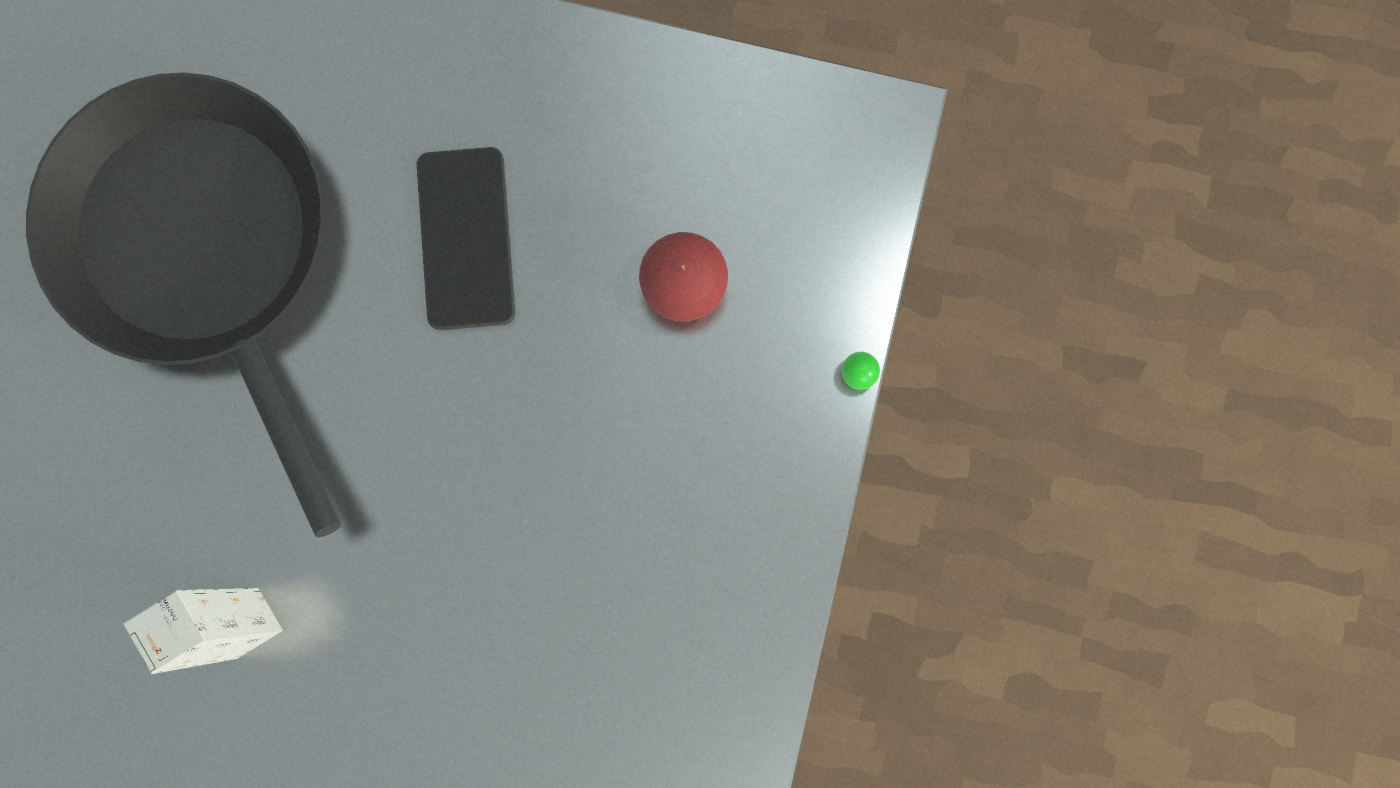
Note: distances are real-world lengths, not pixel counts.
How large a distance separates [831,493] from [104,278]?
625mm

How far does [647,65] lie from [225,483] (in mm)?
492

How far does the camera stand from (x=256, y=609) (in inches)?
49.87

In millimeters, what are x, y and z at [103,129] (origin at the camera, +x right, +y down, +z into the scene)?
(-491, -218, 1328)

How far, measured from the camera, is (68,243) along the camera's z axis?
1.33m

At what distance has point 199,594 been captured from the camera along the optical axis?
3.764ft

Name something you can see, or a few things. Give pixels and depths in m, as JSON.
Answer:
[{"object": "ball", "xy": [860, 370], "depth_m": 1.301}, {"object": "pan", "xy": [183, 236], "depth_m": 1.338}]

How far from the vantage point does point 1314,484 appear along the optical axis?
198.7 centimetres

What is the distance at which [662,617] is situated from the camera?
130.9 cm

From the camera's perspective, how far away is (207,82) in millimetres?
1315

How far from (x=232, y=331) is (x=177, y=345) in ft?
0.15

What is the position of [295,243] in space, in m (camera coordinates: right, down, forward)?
(-0.335, -0.125, 1.338)

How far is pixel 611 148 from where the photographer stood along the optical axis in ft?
4.44

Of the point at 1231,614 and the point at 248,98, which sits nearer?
the point at 248,98

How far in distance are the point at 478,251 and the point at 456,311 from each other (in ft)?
0.17

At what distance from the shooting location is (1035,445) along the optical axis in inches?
78.41

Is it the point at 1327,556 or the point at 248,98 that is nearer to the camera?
the point at 248,98
